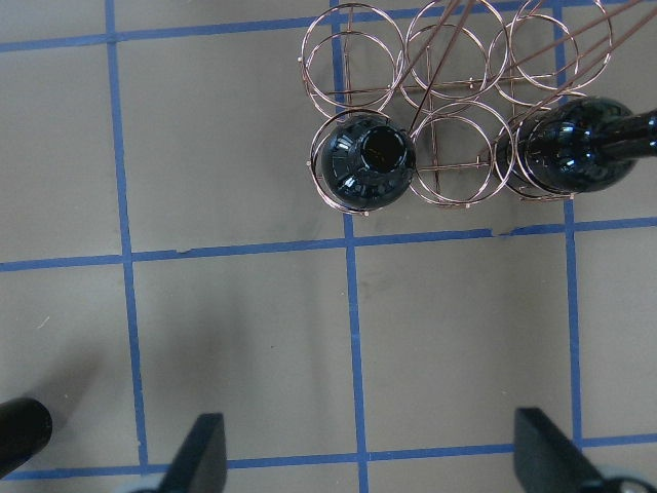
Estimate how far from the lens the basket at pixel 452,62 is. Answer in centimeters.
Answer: I'd say 51.0 cm.
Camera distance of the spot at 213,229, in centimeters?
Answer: Roughly 52.1 cm from the viewpoint.
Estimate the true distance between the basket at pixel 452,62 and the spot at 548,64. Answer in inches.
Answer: It's about 4.1 in.
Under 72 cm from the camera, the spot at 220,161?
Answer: Yep
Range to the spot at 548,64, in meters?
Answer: The depth is 0.508 m.
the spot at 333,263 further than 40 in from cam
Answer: Nope
